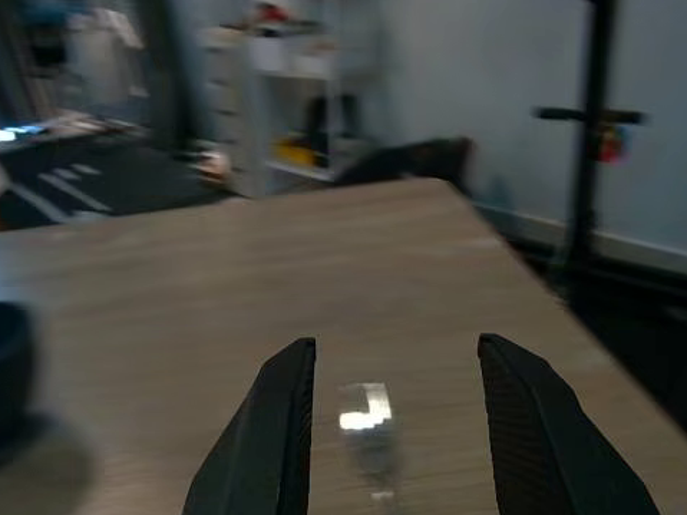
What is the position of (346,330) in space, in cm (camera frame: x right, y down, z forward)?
(0.3, 5.4, 42.1)

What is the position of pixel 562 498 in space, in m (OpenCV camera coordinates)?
(0.026, 0.029, 0.069)

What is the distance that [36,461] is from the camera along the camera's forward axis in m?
0.324

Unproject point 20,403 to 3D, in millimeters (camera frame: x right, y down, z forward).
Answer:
(-175, 79, 310)

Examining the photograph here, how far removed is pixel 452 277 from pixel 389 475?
0.737 ft

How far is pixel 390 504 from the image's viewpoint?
10.78 inches

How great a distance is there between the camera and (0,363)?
29.1 centimetres

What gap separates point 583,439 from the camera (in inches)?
2.93

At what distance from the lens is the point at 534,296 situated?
0.443 m

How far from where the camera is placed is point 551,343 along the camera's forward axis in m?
0.385

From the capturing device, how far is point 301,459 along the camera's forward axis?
0.078 meters

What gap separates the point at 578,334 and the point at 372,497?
0.636 ft

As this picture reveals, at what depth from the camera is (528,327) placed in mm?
404

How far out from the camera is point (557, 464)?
2.82 inches

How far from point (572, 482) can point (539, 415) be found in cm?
1.2
